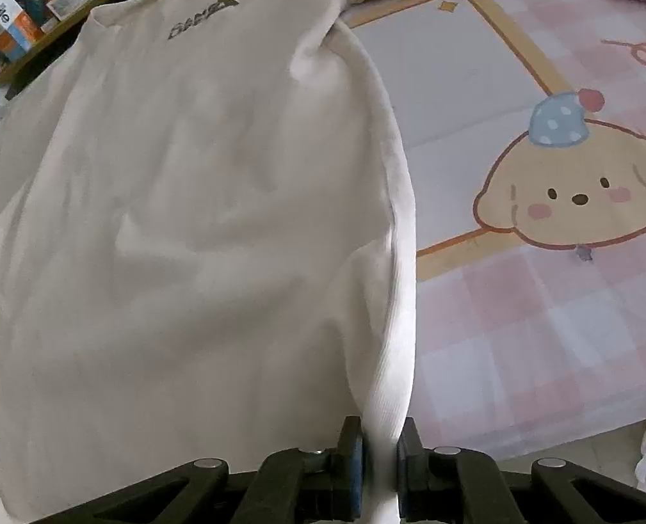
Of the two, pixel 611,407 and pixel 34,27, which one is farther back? My answer is pixel 34,27.
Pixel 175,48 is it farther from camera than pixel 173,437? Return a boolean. true
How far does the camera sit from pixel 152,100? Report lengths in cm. Pixel 152,100 sits about 34.8 cm away.
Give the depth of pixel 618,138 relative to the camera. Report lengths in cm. Roughly 18.2 cm from the viewpoint.
